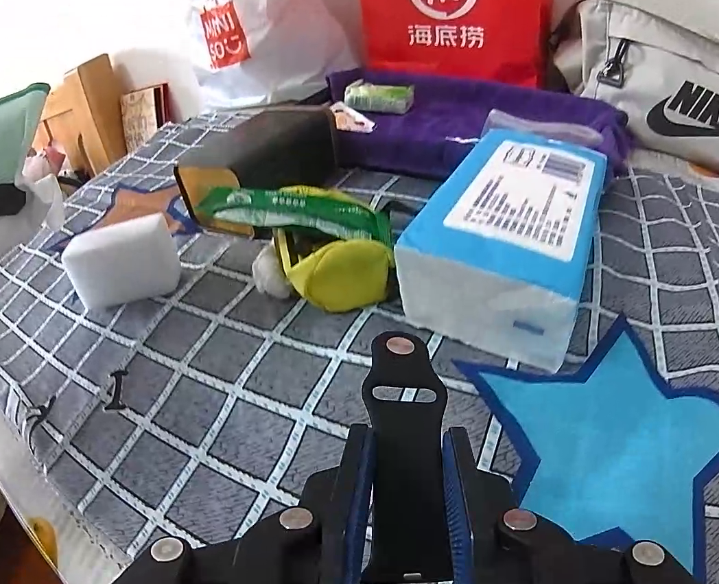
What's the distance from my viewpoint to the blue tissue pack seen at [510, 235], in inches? Estimated at 7.4 in.
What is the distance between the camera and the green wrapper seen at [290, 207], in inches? The green wrapper seen at [290, 207] sits about 10.2 in away.
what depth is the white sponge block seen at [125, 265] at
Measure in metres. The depth is 0.254 m.
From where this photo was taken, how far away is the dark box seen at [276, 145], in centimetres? 30.0 cm from the camera.
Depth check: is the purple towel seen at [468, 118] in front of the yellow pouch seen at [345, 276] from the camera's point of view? nope
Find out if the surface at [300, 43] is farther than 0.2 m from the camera yep
